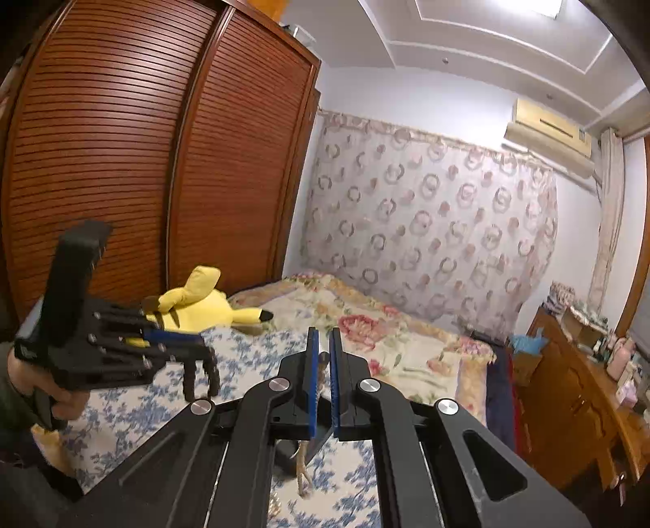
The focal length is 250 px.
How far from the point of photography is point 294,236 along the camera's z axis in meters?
2.511

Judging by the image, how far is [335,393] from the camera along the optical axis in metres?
0.079

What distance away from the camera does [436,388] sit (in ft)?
2.932

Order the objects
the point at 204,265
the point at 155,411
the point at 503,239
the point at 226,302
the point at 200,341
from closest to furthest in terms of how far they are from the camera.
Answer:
the point at 200,341, the point at 155,411, the point at 226,302, the point at 204,265, the point at 503,239

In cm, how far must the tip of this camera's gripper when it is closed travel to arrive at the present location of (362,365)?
3.9

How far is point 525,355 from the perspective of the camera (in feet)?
4.174

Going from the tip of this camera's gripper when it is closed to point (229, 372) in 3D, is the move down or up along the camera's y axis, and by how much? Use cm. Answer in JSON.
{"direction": "down", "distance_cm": 15.8}

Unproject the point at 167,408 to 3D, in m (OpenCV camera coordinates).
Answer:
(-0.262, 0.227, 0.317)

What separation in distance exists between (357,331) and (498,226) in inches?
58.49

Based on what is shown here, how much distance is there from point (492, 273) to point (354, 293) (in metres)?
1.227

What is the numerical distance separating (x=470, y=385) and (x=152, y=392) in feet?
3.870

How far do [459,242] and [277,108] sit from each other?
1.680 metres

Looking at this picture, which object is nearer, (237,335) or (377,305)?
(237,335)

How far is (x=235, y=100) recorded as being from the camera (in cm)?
84.4

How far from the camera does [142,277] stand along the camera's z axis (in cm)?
81.7

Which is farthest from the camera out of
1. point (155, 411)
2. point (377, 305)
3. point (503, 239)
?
point (503, 239)

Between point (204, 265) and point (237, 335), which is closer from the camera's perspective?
point (237, 335)

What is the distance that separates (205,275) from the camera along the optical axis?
0.746 metres

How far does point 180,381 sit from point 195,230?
29.38 inches

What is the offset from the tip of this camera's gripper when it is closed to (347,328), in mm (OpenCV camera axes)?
(123, 239, 1104)

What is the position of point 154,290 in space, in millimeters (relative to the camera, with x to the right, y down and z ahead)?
(-715, 70, 890)

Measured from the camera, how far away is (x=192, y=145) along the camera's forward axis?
30.58 inches

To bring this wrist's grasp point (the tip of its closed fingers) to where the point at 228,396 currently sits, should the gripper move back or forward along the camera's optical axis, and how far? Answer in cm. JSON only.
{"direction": "forward", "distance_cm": 25.9}

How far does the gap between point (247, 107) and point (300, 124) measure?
416mm

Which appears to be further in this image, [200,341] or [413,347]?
[413,347]

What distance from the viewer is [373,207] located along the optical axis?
2.136 m

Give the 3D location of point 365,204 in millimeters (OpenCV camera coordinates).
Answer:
(377, -614, 2164)
